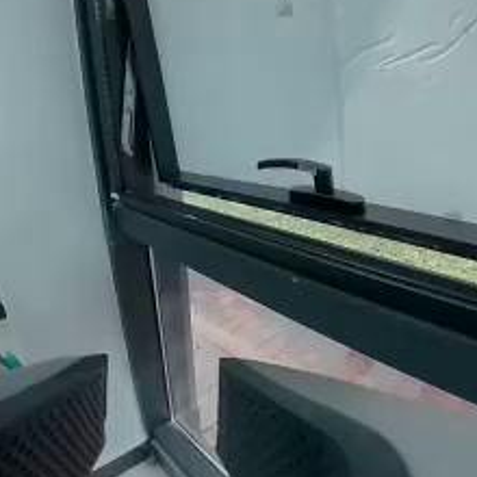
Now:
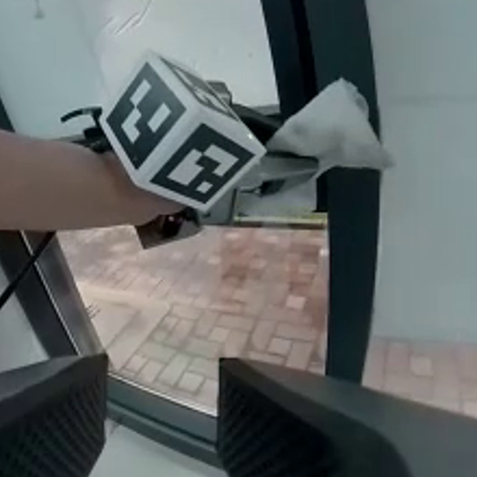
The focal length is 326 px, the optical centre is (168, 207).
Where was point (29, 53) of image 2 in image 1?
[227, 59]
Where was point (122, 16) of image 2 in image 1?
[407, 41]
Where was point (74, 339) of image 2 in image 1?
[172, 395]
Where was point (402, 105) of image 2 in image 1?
out of view
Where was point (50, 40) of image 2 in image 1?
[268, 48]
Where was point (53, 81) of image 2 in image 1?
[255, 106]
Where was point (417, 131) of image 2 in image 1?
out of view
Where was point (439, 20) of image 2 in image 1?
out of view
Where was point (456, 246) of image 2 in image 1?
out of view
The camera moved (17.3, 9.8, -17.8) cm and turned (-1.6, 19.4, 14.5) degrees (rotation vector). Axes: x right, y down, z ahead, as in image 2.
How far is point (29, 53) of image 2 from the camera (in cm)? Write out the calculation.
Same point in image 1: (227, 59)
Lens distortion: too large to triangulate
Depth by eye ≈ 65.0 cm
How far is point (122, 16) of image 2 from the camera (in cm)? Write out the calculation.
Same point in image 1: (407, 41)
Lens distortion: too large to triangulate
Depth by eye ≈ 51.0 cm
